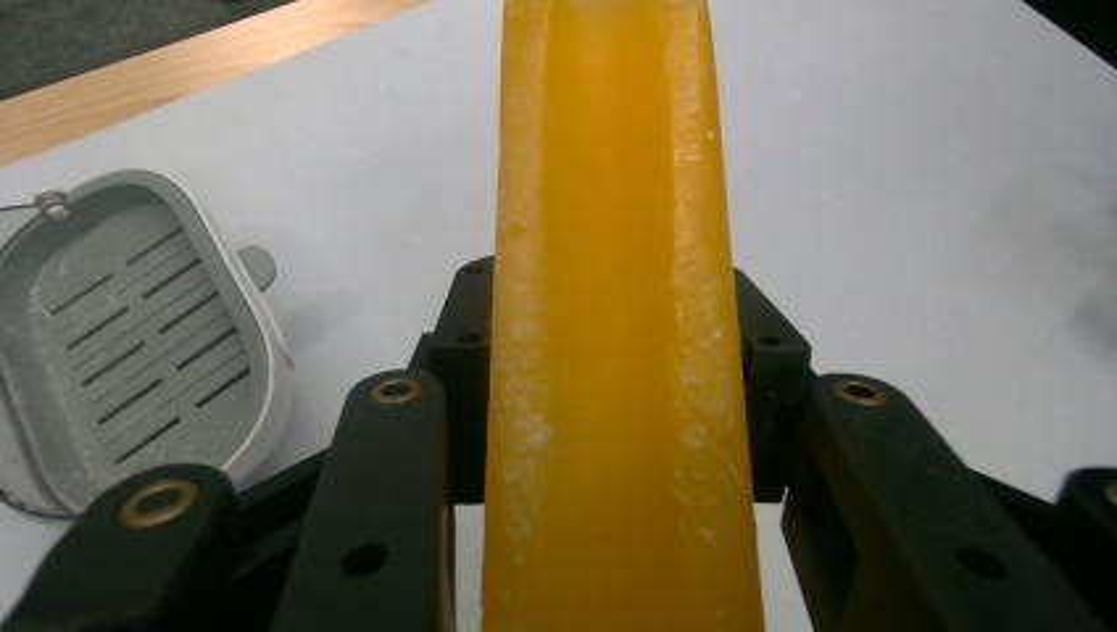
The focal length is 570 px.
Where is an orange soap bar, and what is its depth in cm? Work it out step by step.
Pixel: (612, 343)
Edges: (493, 316), (736, 316)
Size in the image = 736 − 493 = 243 px
True size ≈ 3.3 cm
Distance = focal length × true size / size in the image = 570 × 3.3 / 243 = 7.7 cm
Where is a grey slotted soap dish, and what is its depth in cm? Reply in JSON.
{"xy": [125, 348], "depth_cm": 20.3}
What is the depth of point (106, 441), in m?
0.19
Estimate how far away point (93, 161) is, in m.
0.27
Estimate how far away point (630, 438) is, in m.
0.07
